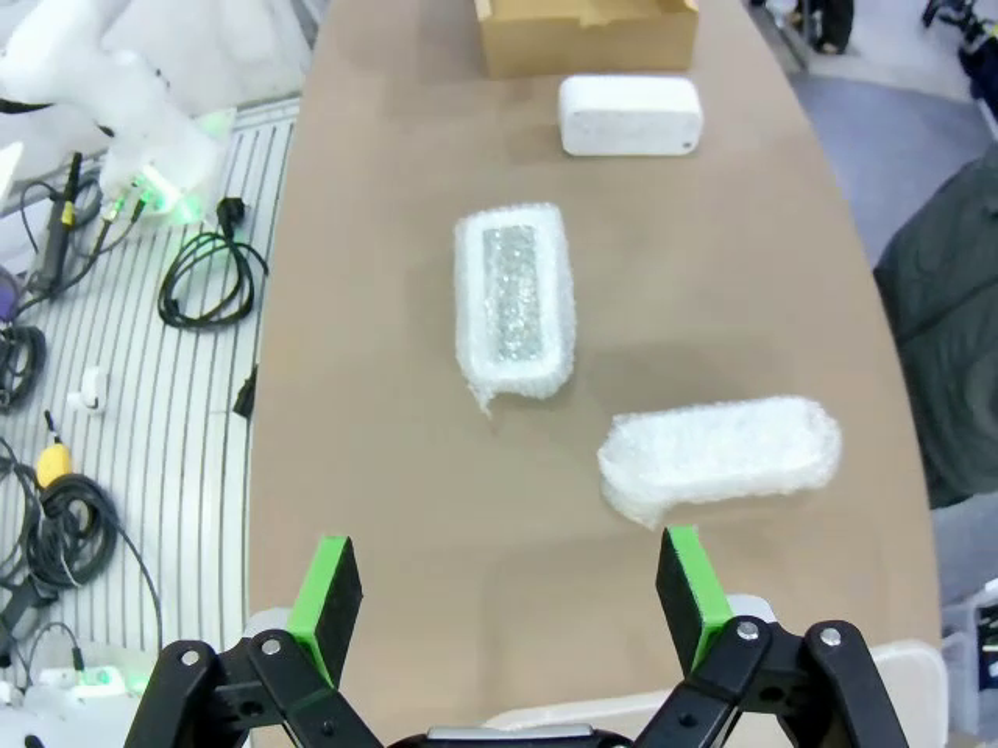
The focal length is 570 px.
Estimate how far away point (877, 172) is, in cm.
159.4
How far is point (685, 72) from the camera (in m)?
0.58
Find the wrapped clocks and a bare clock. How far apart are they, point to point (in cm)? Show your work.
Wrapped clocks: pixel (515, 301), depth ≈ 42.2 cm
Bare clock: pixel (630, 117), depth ≈ 48.1 cm
Difference in the image plane ≈ 21.7 cm
Depth difference = 48.1 - 42.2 = 5.9 cm
Distance = √(difference in the image plane² + depth difference²) = √(21.7² + 5.9²) = 22.5 cm
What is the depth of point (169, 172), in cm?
67.9
